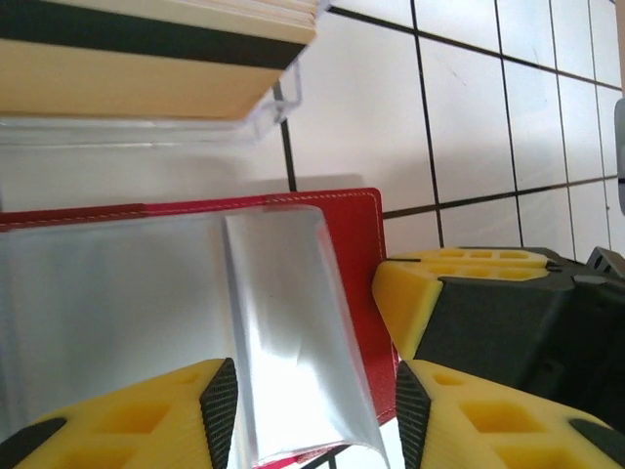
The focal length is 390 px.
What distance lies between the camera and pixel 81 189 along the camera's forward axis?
11.6 centimetres

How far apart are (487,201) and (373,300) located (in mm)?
137

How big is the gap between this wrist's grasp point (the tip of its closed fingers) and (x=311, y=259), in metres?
0.06

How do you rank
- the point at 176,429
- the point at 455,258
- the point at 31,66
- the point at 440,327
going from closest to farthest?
the point at 176,429 → the point at 31,66 → the point at 440,327 → the point at 455,258

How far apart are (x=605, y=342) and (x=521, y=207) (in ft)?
0.64

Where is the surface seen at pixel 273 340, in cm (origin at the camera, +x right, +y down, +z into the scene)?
(-1.3, 3.7, 13.7)

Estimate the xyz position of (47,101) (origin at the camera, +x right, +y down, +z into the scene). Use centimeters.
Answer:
(-6.7, -3.4, 9.7)

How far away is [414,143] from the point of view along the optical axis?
0.21 metres

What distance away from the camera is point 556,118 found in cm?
33.2

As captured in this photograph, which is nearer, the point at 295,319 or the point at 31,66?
the point at 31,66

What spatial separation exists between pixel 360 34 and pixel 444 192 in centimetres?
10.0

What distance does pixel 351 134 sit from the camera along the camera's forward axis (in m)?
0.18

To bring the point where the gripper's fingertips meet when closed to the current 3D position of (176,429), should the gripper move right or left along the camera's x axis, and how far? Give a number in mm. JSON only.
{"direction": "left", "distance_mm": 23}

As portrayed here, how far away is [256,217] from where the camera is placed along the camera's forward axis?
0.453 feet

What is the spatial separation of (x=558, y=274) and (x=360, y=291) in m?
0.07

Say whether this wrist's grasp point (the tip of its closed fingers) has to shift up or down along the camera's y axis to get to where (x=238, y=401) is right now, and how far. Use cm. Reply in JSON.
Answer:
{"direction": "down", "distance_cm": 2.3}

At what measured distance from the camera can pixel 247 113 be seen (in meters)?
0.14

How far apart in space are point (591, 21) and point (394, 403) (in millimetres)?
444

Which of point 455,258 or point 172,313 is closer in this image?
point 172,313

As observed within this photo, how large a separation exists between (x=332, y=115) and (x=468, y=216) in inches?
4.67

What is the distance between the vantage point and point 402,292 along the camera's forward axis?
0.478ft

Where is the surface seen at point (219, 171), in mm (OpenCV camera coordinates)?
(-34, -24, 143)

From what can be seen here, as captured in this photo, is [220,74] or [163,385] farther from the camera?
[220,74]

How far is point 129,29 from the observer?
83mm

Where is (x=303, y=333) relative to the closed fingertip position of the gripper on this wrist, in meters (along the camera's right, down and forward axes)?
(-0.004, 0.001, 0.048)

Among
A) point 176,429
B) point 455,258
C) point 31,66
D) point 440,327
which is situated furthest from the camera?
point 455,258

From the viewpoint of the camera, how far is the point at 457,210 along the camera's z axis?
0.773 feet
